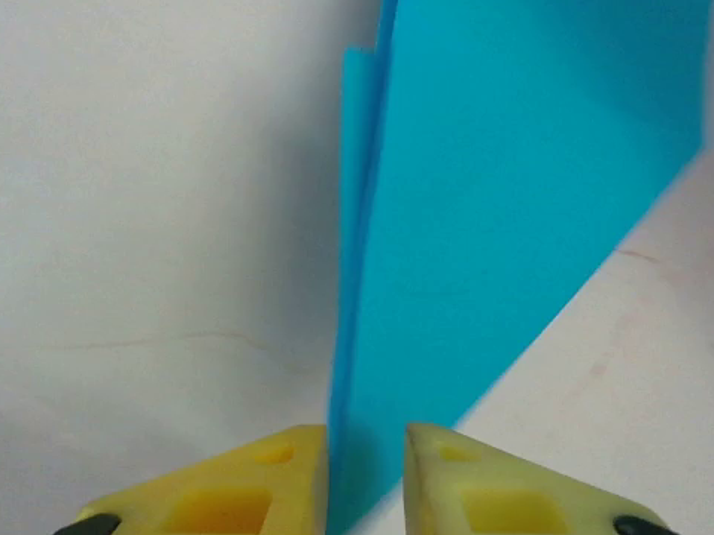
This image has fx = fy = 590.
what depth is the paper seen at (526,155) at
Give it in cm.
14.9cm
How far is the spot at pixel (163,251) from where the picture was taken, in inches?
4.9in
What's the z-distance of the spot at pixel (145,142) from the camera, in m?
0.120m
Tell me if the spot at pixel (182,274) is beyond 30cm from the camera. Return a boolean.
false
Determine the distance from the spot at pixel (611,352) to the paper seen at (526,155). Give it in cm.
6.5cm
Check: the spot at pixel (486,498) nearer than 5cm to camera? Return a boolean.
false
